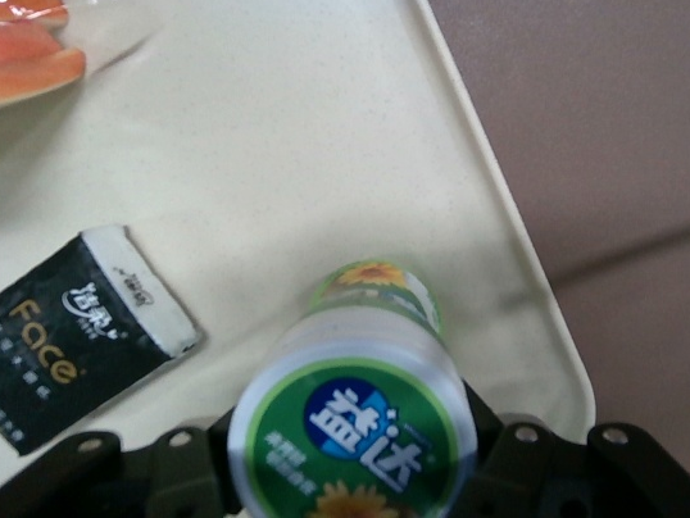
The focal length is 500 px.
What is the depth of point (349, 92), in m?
0.177
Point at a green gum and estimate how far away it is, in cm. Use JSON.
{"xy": [355, 409], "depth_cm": 10.4}
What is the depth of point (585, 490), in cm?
9.0
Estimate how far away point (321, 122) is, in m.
0.179
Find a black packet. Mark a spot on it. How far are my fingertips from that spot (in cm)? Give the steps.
Where the fingertips would meet: at (370, 380), depth ~ 15.5 cm
Black packet: at (77, 337), depth ~ 16.6 cm
Forward = object depth - fingertip depth = 16.6 - 15.5 = 1.1 cm
Right of the fingertips ~ -10.1 cm
Down from the fingertips ~ -1.0 cm
Straight-line distance = sqrt(forward**2 + right**2 + down**2) = sqrt(1.1**2 + (-10.1)**2 + (-1.0)**2) = 10.2 cm
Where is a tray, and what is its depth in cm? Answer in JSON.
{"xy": [319, 108], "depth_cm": 17.8}
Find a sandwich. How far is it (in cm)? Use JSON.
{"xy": [31, 18], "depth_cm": 16.7}
